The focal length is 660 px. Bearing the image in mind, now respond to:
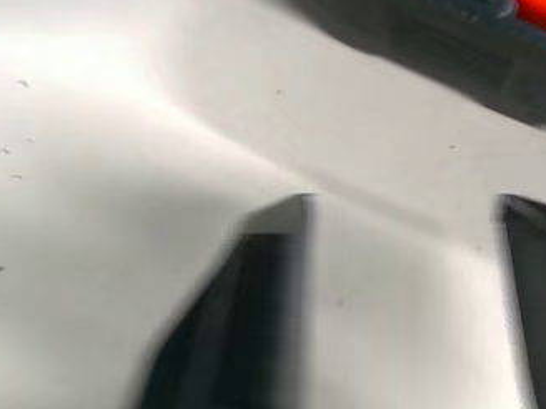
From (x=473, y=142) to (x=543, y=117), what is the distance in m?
0.015

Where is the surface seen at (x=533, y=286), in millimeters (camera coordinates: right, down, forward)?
(40, 13, 97)

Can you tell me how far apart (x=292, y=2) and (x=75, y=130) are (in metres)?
0.055

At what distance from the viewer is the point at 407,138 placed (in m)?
0.134

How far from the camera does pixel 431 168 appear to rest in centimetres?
13.1

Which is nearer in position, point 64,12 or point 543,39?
point 543,39

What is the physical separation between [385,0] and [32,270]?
0.084m

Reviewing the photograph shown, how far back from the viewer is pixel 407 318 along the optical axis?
4.71 inches

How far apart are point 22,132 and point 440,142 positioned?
0.281 ft

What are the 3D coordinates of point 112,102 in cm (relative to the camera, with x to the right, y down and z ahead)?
(-3.3, -2.2, 14.3)

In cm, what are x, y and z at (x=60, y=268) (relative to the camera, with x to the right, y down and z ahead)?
(-3.9, 1.2, 12.9)

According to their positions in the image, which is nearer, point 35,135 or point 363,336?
point 363,336

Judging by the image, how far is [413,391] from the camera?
114mm

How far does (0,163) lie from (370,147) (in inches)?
2.92

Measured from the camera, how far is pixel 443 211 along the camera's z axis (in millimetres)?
127

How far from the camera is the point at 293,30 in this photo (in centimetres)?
14.6

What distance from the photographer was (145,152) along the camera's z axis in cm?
13.8

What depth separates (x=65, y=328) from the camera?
0.125 meters

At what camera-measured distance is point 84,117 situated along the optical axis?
142 mm
